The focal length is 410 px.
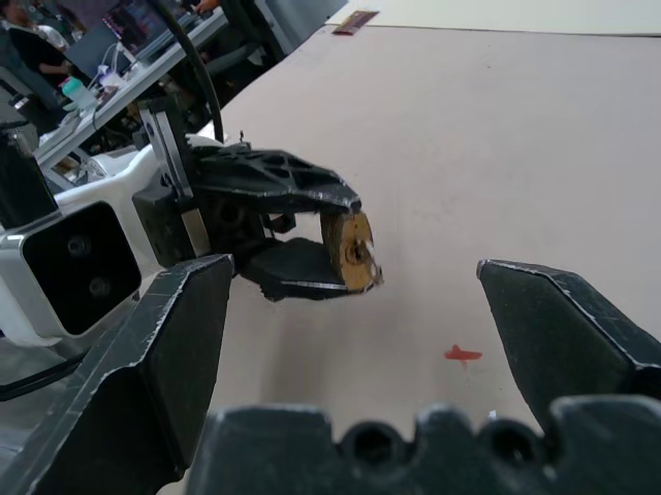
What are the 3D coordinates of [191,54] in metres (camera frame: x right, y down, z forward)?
(-0.063, -0.090, 0.190)

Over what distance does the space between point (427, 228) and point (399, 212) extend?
0.025 meters

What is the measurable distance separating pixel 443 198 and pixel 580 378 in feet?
0.593

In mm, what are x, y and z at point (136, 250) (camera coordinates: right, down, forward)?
(-76, 1, 163)

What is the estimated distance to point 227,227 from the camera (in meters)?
0.161

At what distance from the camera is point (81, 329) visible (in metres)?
0.141

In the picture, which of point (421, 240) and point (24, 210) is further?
point (421, 240)

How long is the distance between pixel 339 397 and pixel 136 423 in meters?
0.135

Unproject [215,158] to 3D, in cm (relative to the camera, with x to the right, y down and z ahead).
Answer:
(-4.4, -3.5, 16.1)

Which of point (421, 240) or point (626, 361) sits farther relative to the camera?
point (421, 240)

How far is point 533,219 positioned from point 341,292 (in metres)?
0.118

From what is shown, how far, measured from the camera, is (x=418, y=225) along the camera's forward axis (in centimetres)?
23.3

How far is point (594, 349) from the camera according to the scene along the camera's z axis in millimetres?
64

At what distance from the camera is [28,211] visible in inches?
5.05

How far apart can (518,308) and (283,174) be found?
9.3 cm

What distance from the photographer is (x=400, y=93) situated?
1.178ft

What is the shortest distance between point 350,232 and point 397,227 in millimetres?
114

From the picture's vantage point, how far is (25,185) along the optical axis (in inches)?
5.01

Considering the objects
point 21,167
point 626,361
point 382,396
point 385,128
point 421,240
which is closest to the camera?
point 626,361

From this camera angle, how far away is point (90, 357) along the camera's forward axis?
0.062m

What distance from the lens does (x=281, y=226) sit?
0.180 metres

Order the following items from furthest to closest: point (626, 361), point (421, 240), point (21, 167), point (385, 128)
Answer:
point (385, 128)
point (421, 240)
point (21, 167)
point (626, 361)

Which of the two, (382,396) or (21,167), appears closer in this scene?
(21,167)
